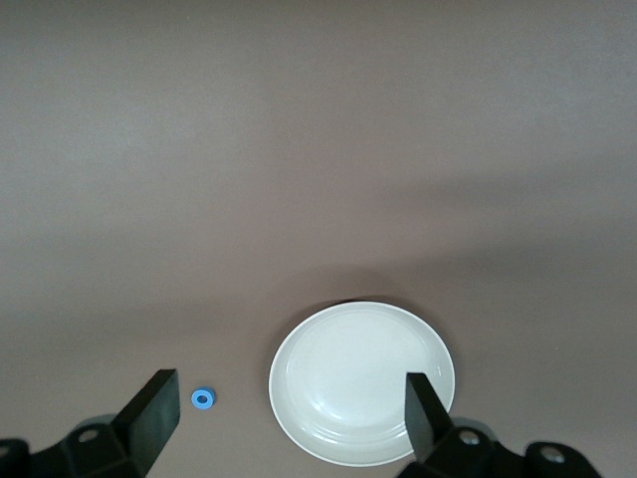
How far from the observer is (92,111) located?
0.373 m

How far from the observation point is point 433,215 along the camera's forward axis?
39.0 cm

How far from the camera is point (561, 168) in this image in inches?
14.89

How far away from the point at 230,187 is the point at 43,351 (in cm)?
28.8

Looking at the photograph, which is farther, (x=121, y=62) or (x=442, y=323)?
(x=442, y=323)

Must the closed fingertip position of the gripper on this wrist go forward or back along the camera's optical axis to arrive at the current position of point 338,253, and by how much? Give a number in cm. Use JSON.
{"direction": "forward", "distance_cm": 23.7}

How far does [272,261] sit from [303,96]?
16.7 cm

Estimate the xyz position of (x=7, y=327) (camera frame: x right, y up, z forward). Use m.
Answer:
(-0.349, -0.096, 0.425)

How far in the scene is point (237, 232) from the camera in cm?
39.8

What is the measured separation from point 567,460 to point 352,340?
33.1 centimetres

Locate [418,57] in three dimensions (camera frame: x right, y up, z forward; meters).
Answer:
(0.091, 0.172, 0.359)

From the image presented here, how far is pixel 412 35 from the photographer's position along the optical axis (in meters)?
0.355

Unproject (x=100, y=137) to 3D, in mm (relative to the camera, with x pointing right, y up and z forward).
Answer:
(-219, 102, 379)

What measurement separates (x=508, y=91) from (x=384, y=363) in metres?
0.304

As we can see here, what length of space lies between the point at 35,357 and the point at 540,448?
51.2 centimetres

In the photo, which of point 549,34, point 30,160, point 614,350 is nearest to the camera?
point 549,34

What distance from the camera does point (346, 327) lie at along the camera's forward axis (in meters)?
0.414

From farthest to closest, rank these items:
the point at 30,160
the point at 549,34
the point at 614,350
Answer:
1. the point at 614,350
2. the point at 30,160
3. the point at 549,34

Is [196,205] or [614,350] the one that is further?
[614,350]

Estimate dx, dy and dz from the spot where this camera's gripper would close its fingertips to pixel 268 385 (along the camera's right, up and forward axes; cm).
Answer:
(-4.9, -10.5, 27.2)

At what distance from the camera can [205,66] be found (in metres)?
0.363

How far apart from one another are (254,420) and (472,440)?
15.58 inches

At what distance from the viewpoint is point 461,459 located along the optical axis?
0.096 m

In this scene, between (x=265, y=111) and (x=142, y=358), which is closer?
(x=265, y=111)

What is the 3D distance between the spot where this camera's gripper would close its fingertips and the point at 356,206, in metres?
0.249

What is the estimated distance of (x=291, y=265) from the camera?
0.404 m

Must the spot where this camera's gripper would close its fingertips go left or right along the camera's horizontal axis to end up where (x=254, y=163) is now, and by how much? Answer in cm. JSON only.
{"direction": "left", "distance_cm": 5.5}
